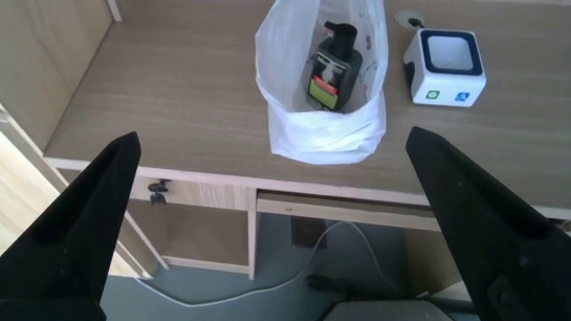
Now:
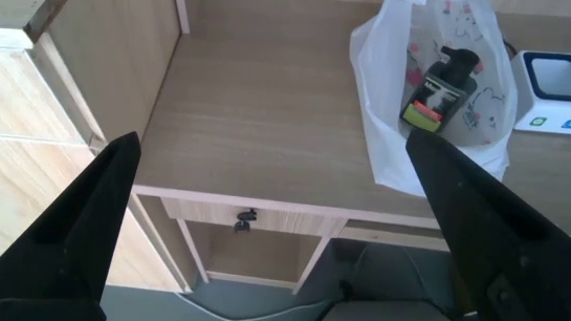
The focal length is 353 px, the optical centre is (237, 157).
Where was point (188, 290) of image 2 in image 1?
[146, 275]
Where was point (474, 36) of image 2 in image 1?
[366, 14]
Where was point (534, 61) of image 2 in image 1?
[431, 38]
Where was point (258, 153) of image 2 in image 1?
[168, 128]
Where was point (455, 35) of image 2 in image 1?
[359, 15]
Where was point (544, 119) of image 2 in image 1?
[437, 92]
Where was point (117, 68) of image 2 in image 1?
[19, 46]
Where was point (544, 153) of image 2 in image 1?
[439, 124]
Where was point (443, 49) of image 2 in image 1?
[326, 24]
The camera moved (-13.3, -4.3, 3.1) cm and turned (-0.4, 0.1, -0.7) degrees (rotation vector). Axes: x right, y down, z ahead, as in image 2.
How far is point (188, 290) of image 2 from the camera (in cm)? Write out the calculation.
Same point in image 1: (146, 275)
Lens distortion: small
Corrected for the turn = (146, 275) rotated by (0.4, -0.1, 0.7) degrees = (144, 271)
Parallax in x = 144 - 188 = -44 px
Pixels from centre = 144 - 237 = -93 px
Depth = (focal length × move right - pixels from centre × move ahead) / parallax = (353 × (-13.3) - (-93) × 3.1) / (-44) = (-4694.9 - (-288.3)) / (-44) = -4406.6 / (-44) = 100.2 cm
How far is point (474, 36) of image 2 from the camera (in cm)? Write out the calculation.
Same point in image 1: (366, 14)
Lens distortion: small
Corrected for the turn = (366, 14) rotated by (0.4, -0.1, 0.7) degrees = (367, 13)
Parallax in x = 367 - 474 = -107 px
Pixels from centre = 367 - 237 = 130 px
Depth = (focal length × move right - pixels from centre × move ahead) / parallax = (353 × (-13.3) - 130 × 3.1) / (-107) = (-4694.9 - 403) / (-107) = -5097.9 / (-107) = 47.6 cm
